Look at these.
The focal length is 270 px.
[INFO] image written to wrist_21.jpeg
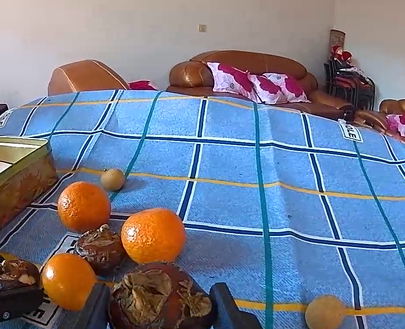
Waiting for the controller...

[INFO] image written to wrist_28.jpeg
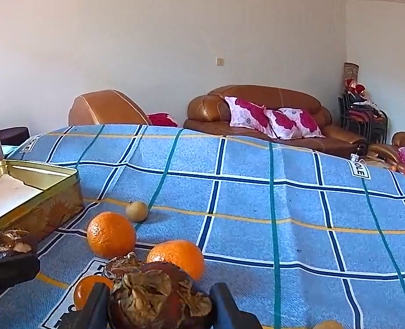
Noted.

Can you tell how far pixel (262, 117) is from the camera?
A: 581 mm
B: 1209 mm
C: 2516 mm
C
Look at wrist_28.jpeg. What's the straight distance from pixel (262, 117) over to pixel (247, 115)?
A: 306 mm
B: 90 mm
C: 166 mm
C
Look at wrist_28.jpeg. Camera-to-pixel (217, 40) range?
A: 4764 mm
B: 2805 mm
B
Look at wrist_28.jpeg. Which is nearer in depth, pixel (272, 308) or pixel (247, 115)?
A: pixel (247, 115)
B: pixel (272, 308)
B
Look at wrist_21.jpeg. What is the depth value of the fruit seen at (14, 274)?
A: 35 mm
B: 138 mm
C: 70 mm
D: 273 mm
B
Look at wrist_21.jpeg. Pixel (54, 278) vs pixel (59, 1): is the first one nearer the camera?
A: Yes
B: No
A
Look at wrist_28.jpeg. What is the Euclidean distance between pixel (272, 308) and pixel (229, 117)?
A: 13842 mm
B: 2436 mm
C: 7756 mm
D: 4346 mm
B
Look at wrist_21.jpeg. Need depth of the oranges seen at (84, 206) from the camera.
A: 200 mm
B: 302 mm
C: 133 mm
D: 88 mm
A
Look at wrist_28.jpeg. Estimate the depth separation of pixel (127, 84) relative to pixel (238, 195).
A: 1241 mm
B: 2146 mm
B
